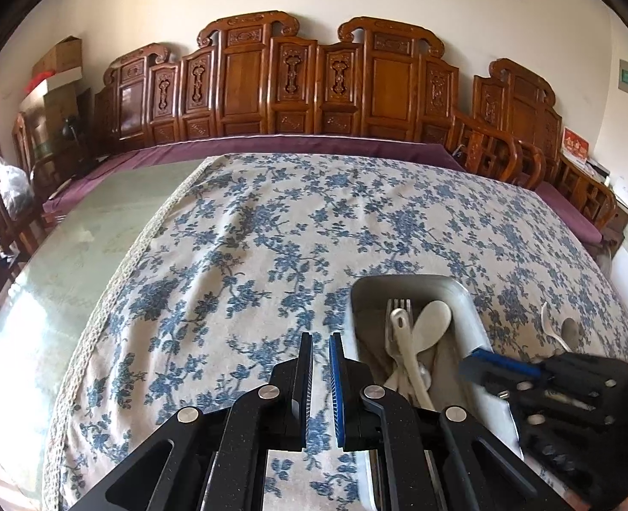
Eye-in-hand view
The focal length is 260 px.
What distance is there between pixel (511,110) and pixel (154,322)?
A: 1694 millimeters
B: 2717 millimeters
A
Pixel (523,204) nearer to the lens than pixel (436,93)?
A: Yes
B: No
A
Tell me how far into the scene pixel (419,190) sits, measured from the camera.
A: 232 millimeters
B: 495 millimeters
B
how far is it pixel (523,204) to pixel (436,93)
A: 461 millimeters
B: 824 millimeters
B
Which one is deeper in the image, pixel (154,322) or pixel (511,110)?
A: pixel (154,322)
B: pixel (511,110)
B
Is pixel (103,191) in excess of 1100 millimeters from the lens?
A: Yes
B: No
B
